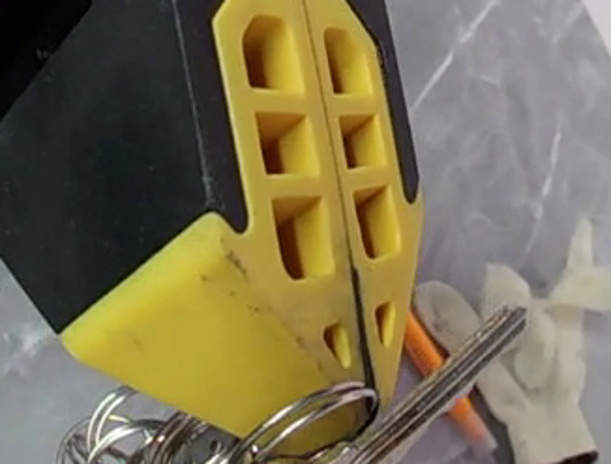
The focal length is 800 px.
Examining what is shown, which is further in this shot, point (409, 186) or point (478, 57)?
point (478, 57)

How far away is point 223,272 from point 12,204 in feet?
0.13

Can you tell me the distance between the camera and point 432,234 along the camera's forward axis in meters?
0.56

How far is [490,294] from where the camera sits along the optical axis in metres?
0.51

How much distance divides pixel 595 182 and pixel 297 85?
24.18 inches

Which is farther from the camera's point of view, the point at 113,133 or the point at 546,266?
the point at 546,266

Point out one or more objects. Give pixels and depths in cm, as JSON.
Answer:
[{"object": "keys", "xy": [364, 453], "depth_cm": 11.2}]

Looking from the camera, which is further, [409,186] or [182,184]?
[409,186]

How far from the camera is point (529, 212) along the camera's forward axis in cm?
60.7

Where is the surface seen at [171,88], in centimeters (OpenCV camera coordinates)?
(-1.5, -1.6, 8.7)

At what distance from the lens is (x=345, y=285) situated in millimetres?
103

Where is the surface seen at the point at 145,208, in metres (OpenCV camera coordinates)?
(-0.019, -0.003, 0.091)

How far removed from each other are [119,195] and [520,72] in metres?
0.65

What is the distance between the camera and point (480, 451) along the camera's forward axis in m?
0.48

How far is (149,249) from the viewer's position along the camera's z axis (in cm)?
9.1

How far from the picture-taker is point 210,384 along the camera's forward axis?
0.329 ft

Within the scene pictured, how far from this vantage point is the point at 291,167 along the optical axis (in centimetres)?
10.2

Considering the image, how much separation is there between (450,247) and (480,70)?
0.627 feet
